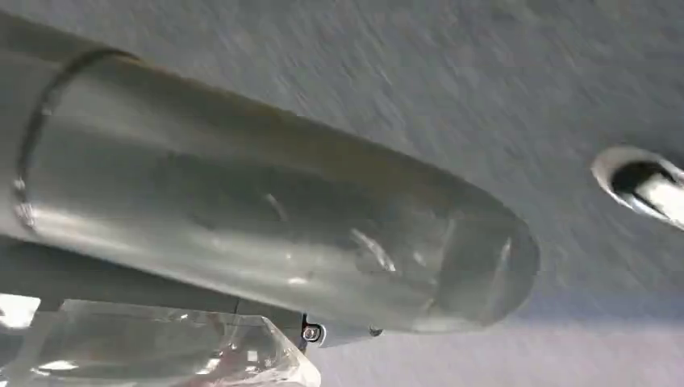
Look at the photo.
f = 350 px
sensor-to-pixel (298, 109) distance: 71.4 cm
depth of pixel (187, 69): 73.1 cm
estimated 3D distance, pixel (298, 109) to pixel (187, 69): 25.4 cm
